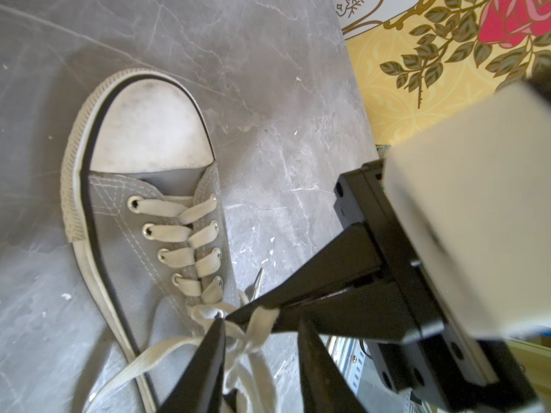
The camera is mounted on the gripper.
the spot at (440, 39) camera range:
421 millimetres
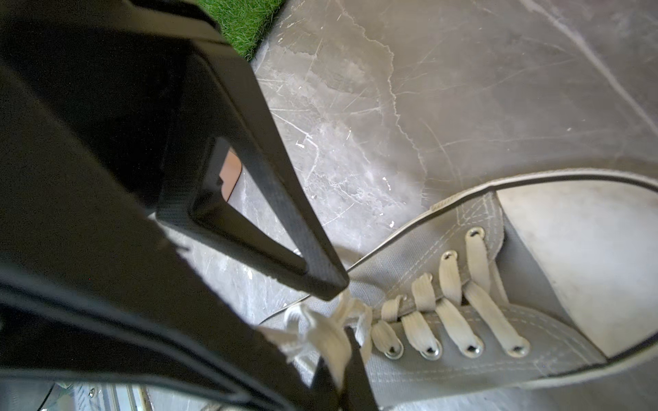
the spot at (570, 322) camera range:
89 millimetres
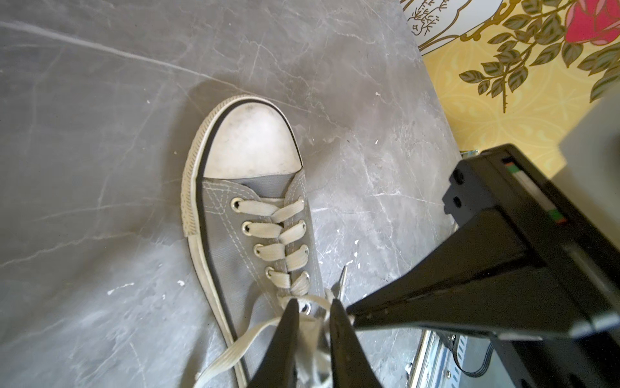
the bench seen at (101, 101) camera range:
131 millimetres
